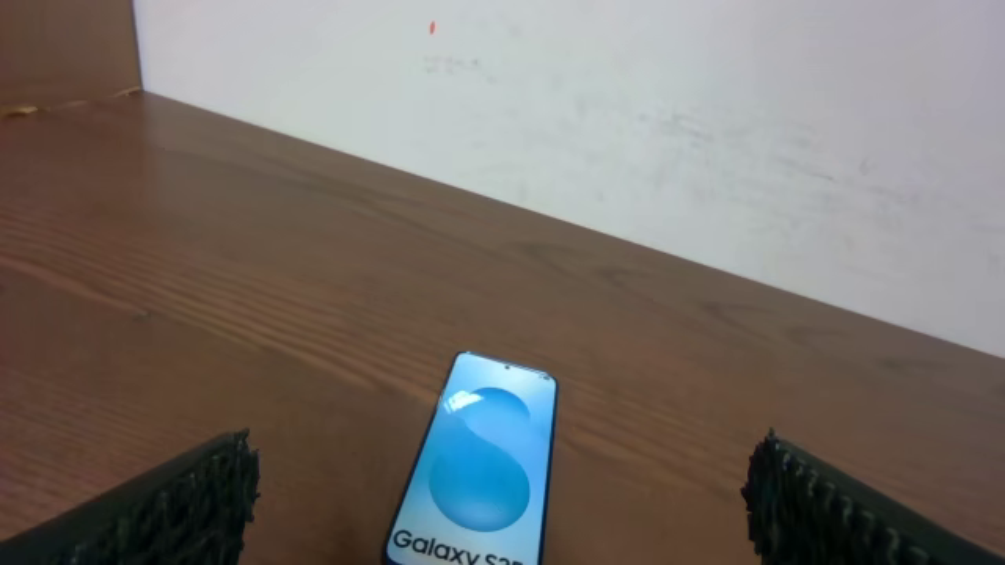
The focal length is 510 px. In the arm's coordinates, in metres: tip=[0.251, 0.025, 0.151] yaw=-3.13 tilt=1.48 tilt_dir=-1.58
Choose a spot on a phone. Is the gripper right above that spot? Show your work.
Phone: at (479, 477)
Spot straight below the gripper: below the picture
Gap right in the picture ≈ 0.026 m
Gap up in the picture ≈ 0.117 m
Picture right, in the arm's axes = (cos(yaw), sin(yaw)) = (cos(-3.13), sin(-3.13)) = (-1.000, -0.012)
Picture up, in the arm's axes = (-sin(yaw), cos(yaw)) = (0.012, -1.000)
Move = gap right * picture right + gap up * picture up = 0.026 * (-1.000, -0.012) + 0.117 * (0.012, -1.000) = (-0.025, -0.117) m
Goal = tip + move = (0.251, 0.025) + (-0.025, -0.117) = (0.226, -0.092) m
Distance to move = sqrt((-0.025)^2 + (-0.117)^2) = 0.120 m
Lined up (within 0.02 m)? 0.120 >= 0.02, so no
